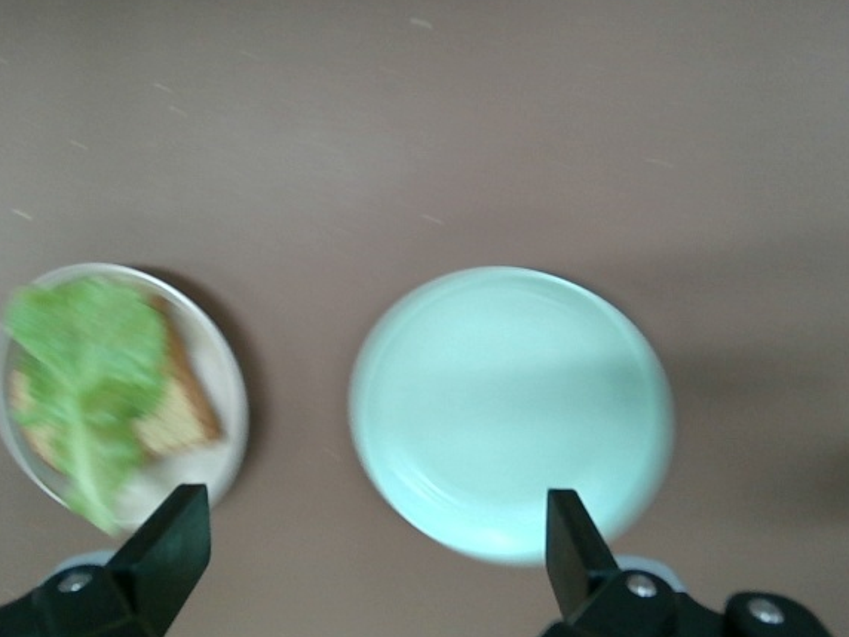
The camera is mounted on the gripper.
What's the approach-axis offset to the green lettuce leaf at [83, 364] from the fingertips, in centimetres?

Around 23.4 centimetres to go.

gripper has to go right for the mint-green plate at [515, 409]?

yep

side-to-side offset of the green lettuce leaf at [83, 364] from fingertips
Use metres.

It's 0.221 metres to the left.

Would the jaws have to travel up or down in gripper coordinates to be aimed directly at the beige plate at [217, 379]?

To aim directly at the beige plate at [217, 379], the end effector must shift, in its own frame, down.

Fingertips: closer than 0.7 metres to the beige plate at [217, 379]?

yep

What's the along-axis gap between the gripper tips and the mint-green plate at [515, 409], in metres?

Around 0.224 metres to go.

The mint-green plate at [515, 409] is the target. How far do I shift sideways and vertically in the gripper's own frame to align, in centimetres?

Shift 7.8 centimetres to the right and 4.6 centimetres down.

